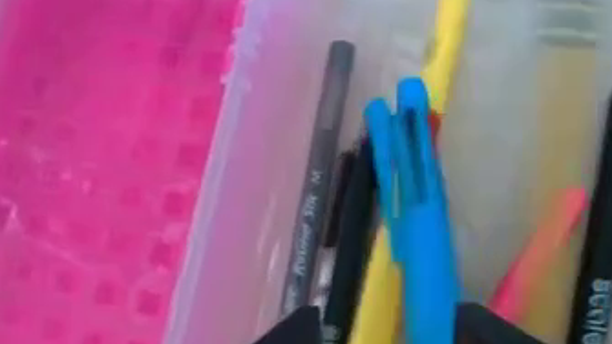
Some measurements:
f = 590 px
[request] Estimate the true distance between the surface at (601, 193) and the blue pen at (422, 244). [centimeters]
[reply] Roughly 5.0 cm
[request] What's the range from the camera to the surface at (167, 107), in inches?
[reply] Roughly 8.3 in
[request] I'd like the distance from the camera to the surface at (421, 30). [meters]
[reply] Roughly 0.185 m
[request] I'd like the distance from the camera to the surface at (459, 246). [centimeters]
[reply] Roughly 16.9 cm
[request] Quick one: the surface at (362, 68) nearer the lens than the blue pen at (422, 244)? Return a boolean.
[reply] False
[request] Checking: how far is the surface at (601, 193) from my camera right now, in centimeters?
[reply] Roughly 15.6 cm
